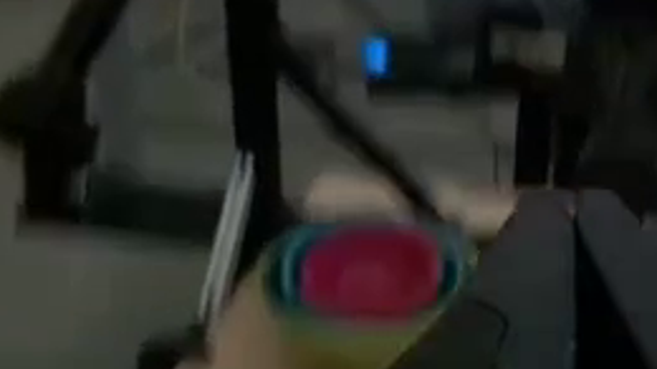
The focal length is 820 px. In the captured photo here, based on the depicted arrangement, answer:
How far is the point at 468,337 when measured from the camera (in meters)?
0.07

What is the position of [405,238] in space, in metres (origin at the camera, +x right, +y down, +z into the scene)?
(0.071, 0.048, 0.746)

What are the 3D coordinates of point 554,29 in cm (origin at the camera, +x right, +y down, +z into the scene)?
(15.1, -10.3, 52.8)

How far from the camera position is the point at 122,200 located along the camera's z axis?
986 mm

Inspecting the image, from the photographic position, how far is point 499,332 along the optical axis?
68mm

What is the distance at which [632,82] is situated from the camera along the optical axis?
0.48 m

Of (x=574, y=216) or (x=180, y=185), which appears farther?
(x=180, y=185)

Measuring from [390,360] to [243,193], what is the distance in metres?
0.27

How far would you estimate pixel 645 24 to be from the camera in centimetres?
50.5

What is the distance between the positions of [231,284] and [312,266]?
139 mm

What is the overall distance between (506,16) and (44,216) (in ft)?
2.03

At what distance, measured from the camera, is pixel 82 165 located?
956 mm

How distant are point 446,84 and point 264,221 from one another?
0.45 meters

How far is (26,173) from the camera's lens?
94.6 cm

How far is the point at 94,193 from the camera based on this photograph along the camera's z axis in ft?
3.23

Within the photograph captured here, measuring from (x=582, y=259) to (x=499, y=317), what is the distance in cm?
1.9

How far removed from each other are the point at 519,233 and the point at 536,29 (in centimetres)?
47.0

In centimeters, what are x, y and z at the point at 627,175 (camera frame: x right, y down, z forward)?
(26.6, -0.6, 70.4)

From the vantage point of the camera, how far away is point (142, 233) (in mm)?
941
